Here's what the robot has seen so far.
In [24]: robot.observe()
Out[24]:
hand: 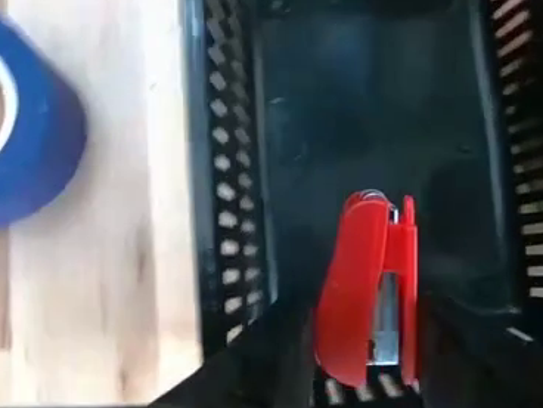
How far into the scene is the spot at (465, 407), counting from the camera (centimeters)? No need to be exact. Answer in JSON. {"value_cm": 7}
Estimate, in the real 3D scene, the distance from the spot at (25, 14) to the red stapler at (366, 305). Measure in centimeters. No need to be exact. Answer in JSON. {"value_cm": 15}
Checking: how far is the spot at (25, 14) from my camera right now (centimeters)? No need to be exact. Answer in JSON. {"value_cm": 17}
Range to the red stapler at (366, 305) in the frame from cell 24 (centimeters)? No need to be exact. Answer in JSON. {"value_cm": 10}
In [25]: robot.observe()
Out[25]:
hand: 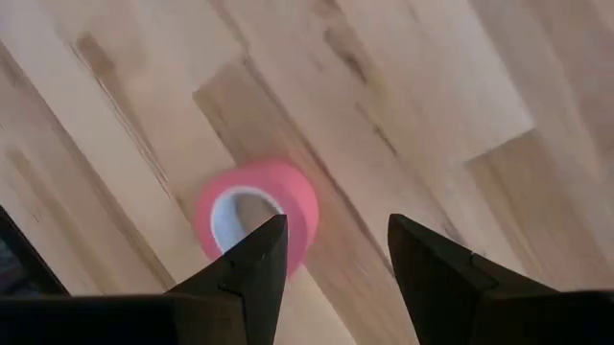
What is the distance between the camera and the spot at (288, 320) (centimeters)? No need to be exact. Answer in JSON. {"value_cm": 19}
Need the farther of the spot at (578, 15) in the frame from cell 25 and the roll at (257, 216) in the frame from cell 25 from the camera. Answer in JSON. {"value": "roll at (257, 216) in the frame from cell 25"}
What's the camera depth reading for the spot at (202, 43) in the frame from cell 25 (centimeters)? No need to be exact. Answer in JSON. {"value_cm": 16}
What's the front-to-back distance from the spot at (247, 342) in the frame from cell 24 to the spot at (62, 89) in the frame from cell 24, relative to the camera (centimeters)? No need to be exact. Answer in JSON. {"value_cm": 7}
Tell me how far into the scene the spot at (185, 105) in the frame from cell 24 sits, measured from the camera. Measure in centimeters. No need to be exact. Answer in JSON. {"value_cm": 16}
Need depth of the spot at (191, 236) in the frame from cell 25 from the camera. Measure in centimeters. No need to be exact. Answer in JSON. {"value_cm": 19}
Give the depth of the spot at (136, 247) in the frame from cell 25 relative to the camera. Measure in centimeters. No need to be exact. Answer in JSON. {"value_cm": 21}
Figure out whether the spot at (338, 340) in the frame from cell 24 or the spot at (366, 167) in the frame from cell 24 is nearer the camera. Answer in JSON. {"value": "spot at (338, 340) in the frame from cell 24"}
